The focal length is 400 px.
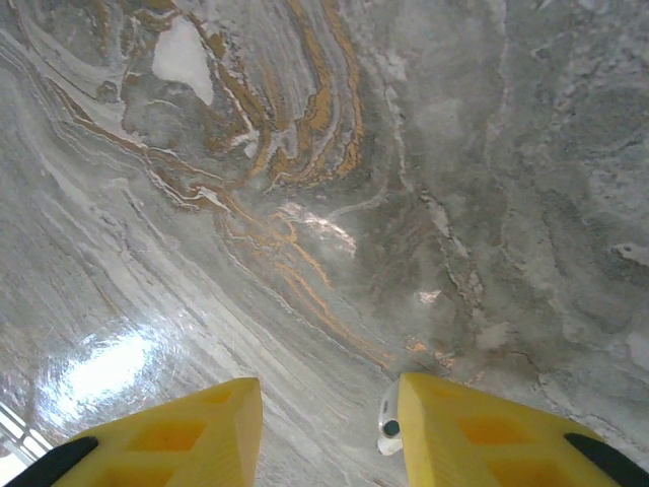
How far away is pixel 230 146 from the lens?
4.23 inches

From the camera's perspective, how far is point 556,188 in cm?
7.6

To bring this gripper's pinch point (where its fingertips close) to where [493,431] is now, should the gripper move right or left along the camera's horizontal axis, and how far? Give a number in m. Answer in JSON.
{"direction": "right", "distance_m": 0.030}

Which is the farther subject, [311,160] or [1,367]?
[1,367]

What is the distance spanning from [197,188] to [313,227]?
0.040m

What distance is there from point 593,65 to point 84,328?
8.37 inches

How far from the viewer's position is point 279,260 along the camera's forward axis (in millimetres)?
115

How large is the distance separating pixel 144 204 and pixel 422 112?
3.80 inches

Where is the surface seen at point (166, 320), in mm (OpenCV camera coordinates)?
(-62, 30, 153)

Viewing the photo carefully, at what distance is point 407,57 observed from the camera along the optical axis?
0.079 metres

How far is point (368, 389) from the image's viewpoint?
0.119 metres

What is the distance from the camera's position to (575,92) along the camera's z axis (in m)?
0.069

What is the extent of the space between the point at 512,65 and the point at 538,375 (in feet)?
0.227

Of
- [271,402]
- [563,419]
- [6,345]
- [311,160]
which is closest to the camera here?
[563,419]

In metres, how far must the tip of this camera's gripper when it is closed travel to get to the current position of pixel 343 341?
0.024

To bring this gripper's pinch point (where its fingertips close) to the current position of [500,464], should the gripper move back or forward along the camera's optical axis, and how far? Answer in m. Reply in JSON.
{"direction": "back", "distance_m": 0.035}

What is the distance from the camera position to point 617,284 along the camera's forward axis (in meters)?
0.078

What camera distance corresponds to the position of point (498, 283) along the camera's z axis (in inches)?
3.49

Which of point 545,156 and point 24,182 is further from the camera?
point 24,182

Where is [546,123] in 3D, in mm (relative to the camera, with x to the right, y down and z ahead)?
(41, -22, 73)

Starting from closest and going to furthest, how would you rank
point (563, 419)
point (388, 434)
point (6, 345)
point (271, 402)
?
point (563, 419) → point (388, 434) → point (271, 402) → point (6, 345)

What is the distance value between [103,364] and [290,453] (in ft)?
0.348

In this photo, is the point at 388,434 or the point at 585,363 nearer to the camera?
the point at 585,363

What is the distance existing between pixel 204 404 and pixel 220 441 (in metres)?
0.015

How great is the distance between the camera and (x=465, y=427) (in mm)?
71

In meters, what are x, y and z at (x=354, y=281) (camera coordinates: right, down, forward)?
(0.008, 0.010, 0.106)

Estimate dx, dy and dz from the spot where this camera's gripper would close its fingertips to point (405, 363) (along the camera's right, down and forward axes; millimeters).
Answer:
(21, -2, 16)
